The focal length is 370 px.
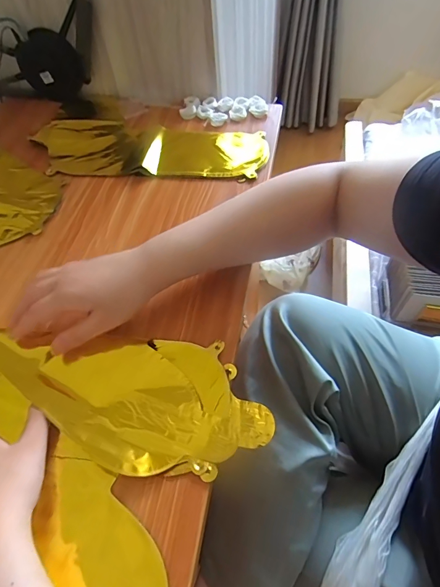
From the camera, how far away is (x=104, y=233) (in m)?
0.497

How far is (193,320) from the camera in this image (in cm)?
39.7

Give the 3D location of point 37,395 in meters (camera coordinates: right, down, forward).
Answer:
(-0.171, 0.096, 0.347)

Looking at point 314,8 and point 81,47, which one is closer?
point 81,47

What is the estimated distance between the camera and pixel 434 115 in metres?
0.939

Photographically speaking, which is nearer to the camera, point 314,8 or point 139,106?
point 139,106

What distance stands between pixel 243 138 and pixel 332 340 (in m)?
0.347

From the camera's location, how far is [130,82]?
2.246 ft

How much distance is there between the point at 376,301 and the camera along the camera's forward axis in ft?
2.625

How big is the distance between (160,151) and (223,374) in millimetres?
396

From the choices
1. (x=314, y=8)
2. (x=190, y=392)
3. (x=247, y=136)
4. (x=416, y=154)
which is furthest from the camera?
(x=314, y=8)

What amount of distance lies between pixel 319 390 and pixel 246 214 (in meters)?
0.232

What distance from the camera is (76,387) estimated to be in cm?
35.3

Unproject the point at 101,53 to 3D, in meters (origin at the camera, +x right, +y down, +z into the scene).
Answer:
(-0.209, -0.422, 0.650)

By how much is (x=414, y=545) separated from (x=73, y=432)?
0.390m

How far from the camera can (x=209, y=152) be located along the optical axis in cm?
58.0

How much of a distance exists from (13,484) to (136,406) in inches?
4.31

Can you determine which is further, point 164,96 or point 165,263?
point 164,96

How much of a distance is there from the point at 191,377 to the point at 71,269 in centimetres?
15.9

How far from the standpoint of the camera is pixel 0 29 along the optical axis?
64.1cm

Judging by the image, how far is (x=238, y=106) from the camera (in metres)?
0.648

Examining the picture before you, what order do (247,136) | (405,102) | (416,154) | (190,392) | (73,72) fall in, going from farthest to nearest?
(405,102) > (416,154) > (73,72) > (247,136) > (190,392)

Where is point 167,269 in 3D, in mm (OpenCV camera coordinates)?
(-54, -24, 380)
